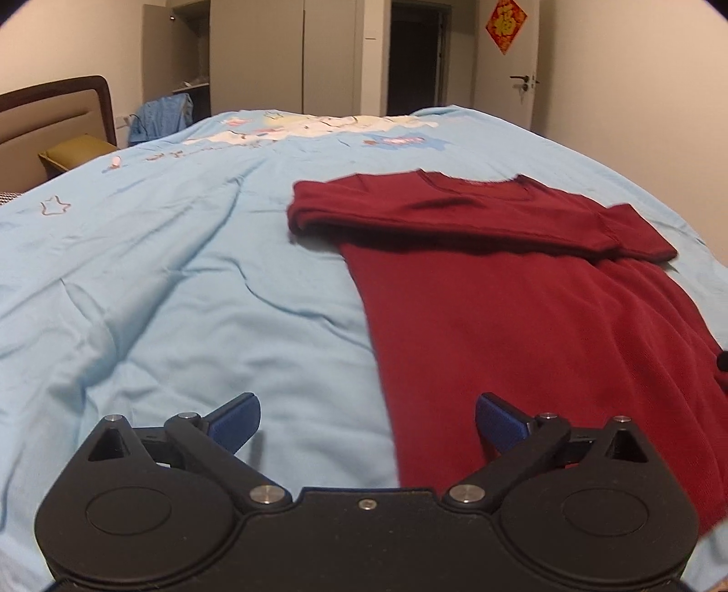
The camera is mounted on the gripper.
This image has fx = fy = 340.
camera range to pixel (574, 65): 1621 millimetres
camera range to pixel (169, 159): 762 millimetres
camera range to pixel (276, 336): 205 millimetres
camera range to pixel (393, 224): 304 millimetres
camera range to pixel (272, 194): 429 millimetres
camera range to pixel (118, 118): 1722 millimetres
